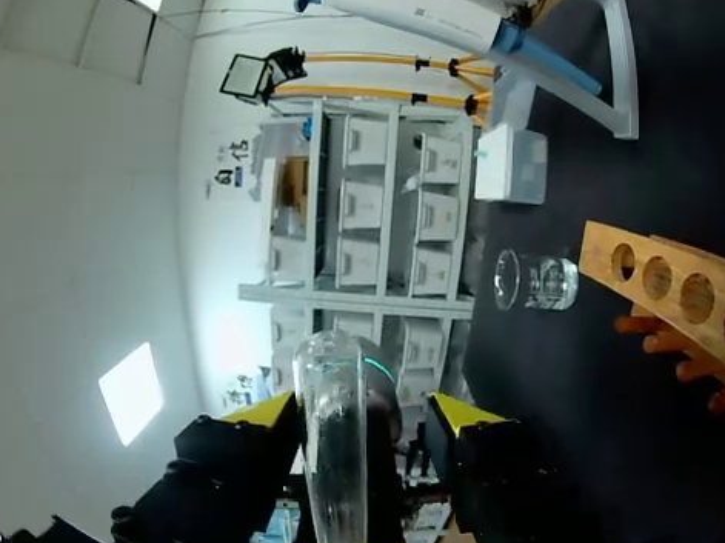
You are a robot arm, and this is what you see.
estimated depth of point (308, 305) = 1.91 m.
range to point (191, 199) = 2.33 m.
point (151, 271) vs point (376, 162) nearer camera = Point (376, 162).
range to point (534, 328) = 0.39 m.
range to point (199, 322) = 2.60 m.
